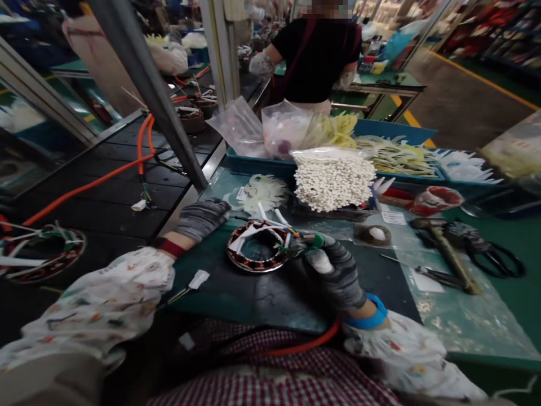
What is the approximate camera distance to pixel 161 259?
0.276 meters

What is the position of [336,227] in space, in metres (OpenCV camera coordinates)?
(0.159, 0.080, 0.443)

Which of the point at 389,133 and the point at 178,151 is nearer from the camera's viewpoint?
the point at 178,151

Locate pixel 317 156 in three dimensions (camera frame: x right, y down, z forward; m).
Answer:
(0.094, -0.126, 0.368)

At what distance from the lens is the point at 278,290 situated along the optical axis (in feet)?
1.116

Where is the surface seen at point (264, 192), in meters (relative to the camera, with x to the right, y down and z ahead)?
(-0.017, -0.035, 0.465)

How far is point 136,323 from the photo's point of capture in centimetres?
25.2

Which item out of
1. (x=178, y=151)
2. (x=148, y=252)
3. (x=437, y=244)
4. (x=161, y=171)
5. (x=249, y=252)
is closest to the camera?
(x=148, y=252)

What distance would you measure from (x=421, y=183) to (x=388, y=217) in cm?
15.0

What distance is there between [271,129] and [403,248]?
489 mm

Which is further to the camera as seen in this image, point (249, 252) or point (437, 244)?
point (437, 244)

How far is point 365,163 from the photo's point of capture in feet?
1.185

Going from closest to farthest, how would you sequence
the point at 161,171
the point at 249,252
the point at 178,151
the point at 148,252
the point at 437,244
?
the point at 148,252
the point at 178,151
the point at 249,252
the point at 437,244
the point at 161,171

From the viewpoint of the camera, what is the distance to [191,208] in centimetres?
33.4

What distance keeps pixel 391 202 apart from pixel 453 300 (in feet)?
0.950

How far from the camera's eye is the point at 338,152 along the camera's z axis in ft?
1.249

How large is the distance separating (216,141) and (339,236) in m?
0.572

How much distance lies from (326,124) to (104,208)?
62.1 cm

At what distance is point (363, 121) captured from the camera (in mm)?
526

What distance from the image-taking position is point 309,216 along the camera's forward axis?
1.502ft

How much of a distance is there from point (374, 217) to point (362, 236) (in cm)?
8.3

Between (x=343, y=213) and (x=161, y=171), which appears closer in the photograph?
(x=343, y=213)

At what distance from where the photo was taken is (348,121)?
42.4cm
